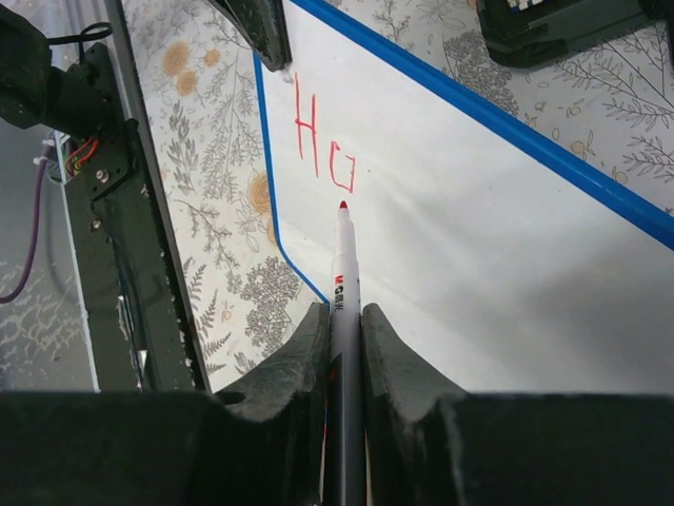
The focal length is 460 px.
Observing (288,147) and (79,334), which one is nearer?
(288,147)

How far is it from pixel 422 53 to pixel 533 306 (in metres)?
0.269

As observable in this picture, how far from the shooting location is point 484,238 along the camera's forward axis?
170mm

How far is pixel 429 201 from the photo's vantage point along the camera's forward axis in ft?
0.608

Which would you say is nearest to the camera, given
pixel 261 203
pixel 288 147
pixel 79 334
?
pixel 288 147

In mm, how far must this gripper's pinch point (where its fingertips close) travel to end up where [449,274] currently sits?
70

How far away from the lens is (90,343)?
48.6 cm

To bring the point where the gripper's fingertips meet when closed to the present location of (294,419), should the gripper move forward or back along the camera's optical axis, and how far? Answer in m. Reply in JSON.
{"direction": "back", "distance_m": 0.086}

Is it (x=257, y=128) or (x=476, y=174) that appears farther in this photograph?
(x=257, y=128)

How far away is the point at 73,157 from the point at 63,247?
107mm

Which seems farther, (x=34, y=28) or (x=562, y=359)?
(x=34, y=28)

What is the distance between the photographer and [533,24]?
0.913 ft

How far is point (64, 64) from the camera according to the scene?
23.42 inches

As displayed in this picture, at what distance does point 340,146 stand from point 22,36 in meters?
0.396

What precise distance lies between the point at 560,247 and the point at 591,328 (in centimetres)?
3.1

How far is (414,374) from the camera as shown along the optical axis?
0.286ft

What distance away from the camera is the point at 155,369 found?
1.438ft

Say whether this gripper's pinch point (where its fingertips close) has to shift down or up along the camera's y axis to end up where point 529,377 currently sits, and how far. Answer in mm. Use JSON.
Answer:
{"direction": "down", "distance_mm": 35}

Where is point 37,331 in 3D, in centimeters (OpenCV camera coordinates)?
(-34.7, 9.1, 53.1)

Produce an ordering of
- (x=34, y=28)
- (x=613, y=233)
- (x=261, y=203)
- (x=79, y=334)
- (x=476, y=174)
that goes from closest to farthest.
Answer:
1. (x=613, y=233)
2. (x=476, y=174)
3. (x=261, y=203)
4. (x=34, y=28)
5. (x=79, y=334)

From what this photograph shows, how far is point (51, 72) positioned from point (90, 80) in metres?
0.083

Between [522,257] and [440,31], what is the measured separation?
0.272 meters

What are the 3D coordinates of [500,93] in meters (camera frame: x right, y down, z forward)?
(0.121, -0.117, 0.332)

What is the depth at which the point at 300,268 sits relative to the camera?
0.347 m

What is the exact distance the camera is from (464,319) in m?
0.209

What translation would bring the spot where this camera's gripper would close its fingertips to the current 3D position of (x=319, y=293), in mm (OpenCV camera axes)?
(-16, 10, 191)

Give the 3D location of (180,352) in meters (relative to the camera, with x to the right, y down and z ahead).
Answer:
(-0.146, 0.093, 0.427)
